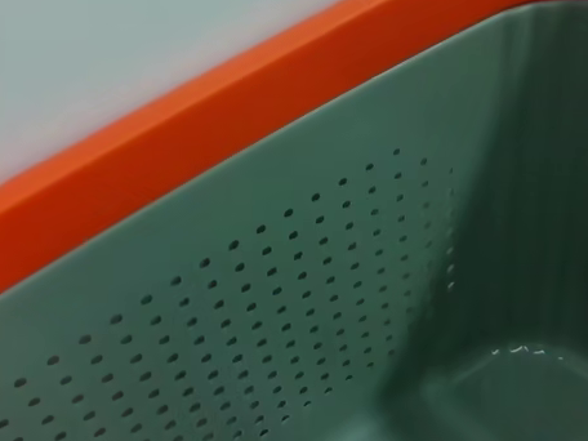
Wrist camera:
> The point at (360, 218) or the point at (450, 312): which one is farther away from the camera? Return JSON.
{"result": "point at (450, 312)"}
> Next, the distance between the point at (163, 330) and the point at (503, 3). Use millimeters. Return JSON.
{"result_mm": 141}
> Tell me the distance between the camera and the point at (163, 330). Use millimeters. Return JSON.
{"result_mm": 236}
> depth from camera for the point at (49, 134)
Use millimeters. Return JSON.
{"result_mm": 192}
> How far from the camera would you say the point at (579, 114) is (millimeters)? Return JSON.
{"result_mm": 262}
